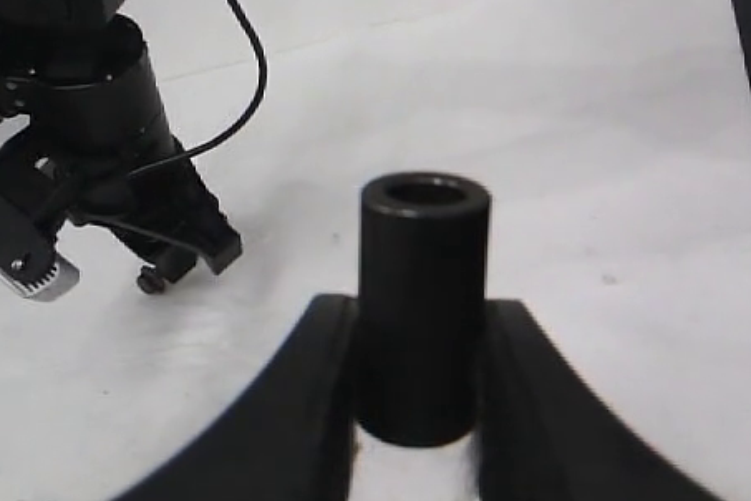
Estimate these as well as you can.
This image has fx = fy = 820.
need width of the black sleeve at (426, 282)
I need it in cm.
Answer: 1.8
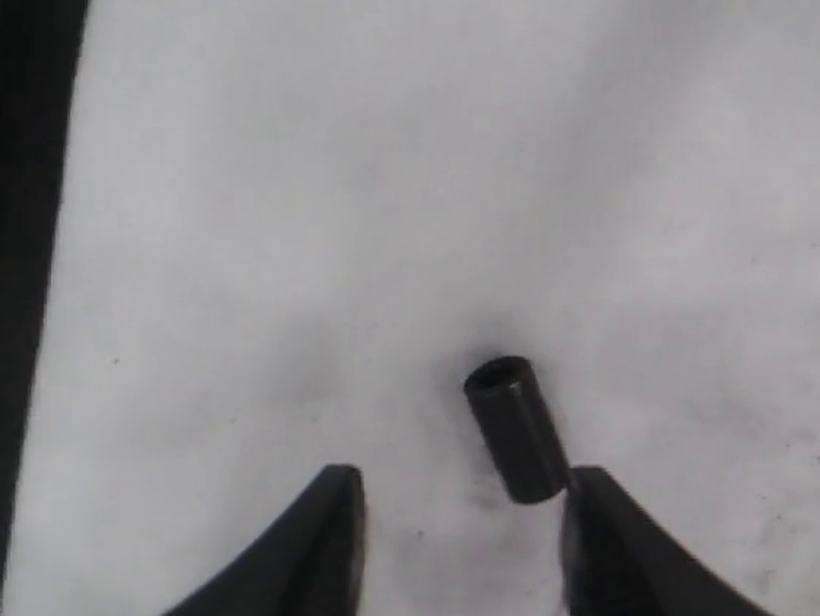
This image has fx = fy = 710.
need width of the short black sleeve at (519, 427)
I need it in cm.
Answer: 1.7
